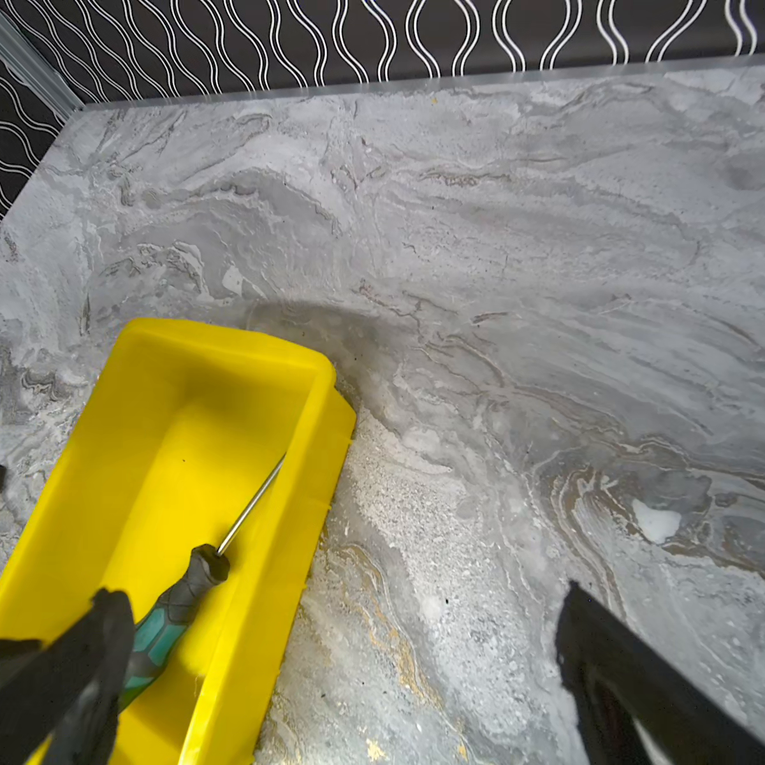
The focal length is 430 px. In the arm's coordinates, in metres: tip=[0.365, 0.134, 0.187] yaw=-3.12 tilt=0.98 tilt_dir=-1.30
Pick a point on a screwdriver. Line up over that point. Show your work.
Screwdriver: pixel (166, 623)
Going straight down, the gripper lands at: (452, 608)
Gap right in the image ~ -0.175 m
Gap up in the image ~ -0.006 m
Image right, in the arm's axes = (cos(yaw), sin(yaw)) = (cos(-3.12), sin(-3.12)) = (-1.000, -0.022)
Image up, in the arm's axes = (-sin(yaw), cos(yaw)) = (0.022, -1.000)
Move = gap right * image right + gap up * image up = -0.175 * (-1.000, -0.022) + (-0.006) * (0.022, -1.000) = (0.175, 0.010) m
Goal = tip + move = (0.365, 0.134) + (0.175, 0.010) = (0.540, 0.144) m
Distance to move = sqrt(0.175**2 + 0.010**2) = 0.175 m
Already lined up (within 0.02 m)? 0.175 >= 0.02, so no
